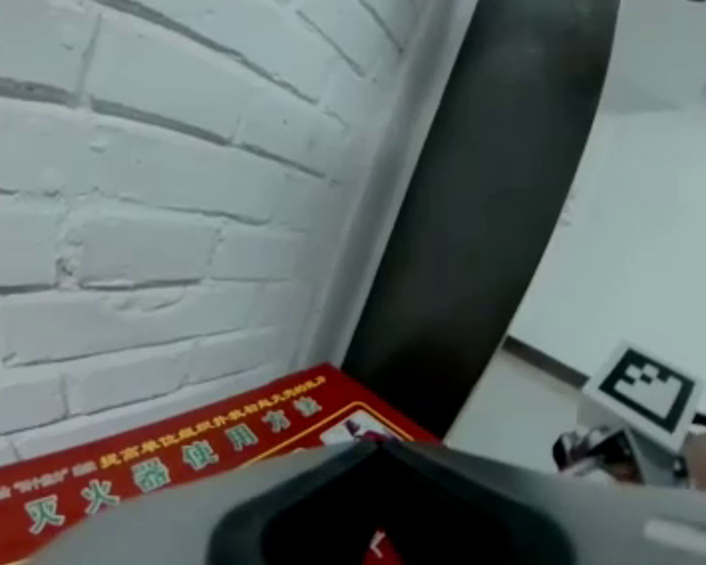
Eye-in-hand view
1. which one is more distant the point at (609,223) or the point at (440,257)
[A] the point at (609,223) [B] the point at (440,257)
[A]
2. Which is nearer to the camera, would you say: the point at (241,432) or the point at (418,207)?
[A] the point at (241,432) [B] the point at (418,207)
[A]
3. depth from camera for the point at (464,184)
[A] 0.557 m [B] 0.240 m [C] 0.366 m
[C]
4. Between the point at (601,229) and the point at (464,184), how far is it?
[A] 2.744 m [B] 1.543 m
[A]
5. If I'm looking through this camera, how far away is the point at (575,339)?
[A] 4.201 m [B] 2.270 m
[B]
